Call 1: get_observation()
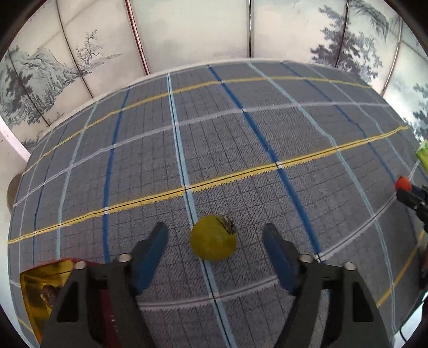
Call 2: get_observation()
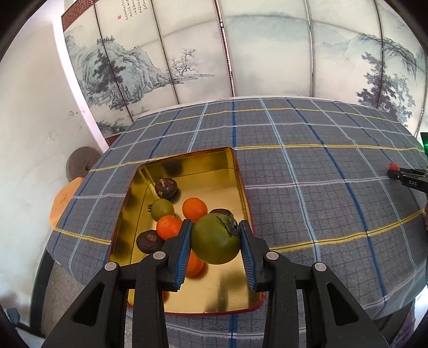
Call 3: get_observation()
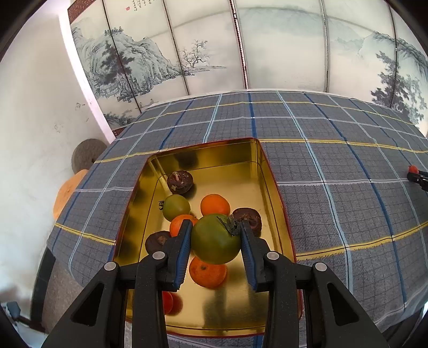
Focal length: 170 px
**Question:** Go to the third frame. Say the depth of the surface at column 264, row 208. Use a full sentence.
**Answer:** Along the camera's viewing axis, the surface at column 264, row 208 is 0.206 m out.

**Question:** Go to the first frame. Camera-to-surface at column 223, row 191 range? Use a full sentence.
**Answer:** By my estimate, the surface at column 223, row 191 is 0.166 m from the camera.

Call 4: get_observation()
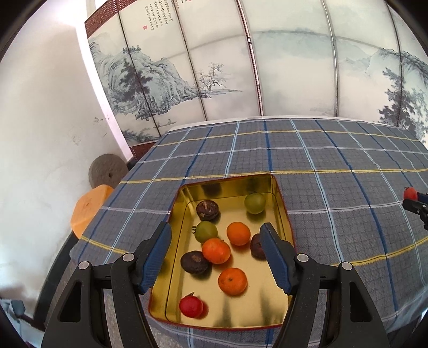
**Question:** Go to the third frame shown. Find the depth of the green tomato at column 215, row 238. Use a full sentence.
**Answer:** The green tomato at column 215, row 238 sits 0.097 m from the camera.

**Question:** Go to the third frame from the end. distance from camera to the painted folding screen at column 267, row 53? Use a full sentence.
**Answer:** By my estimate, the painted folding screen at column 267, row 53 is 0.671 m from the camera.

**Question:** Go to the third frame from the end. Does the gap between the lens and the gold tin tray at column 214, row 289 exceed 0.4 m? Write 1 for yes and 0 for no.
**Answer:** 0

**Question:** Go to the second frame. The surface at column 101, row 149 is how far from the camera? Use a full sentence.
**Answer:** The camera is separated from the surface at column 101, row 149 by 1.546 m.

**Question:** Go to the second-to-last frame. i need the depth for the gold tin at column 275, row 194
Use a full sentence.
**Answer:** The gold tin at column 275, row 194 is at a depth of 0.170 m.

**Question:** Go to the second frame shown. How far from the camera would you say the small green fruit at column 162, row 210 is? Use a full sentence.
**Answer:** Relative to the camera, the small green fruit at column 162, row 210 sits at a depth of 0.225 m.

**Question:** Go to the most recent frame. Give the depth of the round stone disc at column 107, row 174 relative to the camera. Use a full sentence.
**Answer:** The estimated depth of the round stone disc at column 107, row 174 from the camera is 1.392 m.

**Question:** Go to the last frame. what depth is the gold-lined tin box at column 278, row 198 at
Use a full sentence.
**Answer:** The gold-lined tin box at column 278, row 198 sits 0.252 m from the camera.

